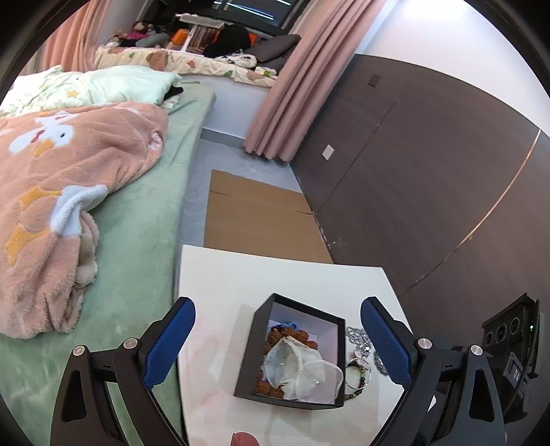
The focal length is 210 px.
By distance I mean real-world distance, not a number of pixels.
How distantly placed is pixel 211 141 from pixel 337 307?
1.630 m

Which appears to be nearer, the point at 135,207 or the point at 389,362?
the point at 389,362

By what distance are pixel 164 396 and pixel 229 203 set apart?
1.034 m

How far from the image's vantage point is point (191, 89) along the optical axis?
2.983 ft

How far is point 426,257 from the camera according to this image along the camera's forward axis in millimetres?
659

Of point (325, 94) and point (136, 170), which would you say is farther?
point (325, 94)

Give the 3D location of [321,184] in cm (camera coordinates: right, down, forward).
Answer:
(29.9, -36.3, 135.3)

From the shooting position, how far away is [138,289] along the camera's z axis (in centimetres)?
21.0

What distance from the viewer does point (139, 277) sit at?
222mm

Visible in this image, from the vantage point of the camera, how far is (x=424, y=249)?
67.1cm

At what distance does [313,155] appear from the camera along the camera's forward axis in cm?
148.6

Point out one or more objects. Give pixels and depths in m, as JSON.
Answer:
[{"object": "crumpled sheer white organza pouch", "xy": [299, 372], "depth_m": 0.190}, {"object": "green bed", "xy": [144, 220], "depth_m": 0.280}, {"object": "blue tassel", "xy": [292, 326], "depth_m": 0.258}, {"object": "white tabletop", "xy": [220, 274], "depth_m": 0.281}]

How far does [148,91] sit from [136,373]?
0.743 m

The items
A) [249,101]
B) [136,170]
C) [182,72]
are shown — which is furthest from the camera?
[249,101]

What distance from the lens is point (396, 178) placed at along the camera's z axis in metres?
0.829

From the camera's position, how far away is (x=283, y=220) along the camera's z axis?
1.212m

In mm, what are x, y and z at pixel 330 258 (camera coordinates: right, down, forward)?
(300, 112, 1157)

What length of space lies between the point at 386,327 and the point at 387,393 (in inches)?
11.82
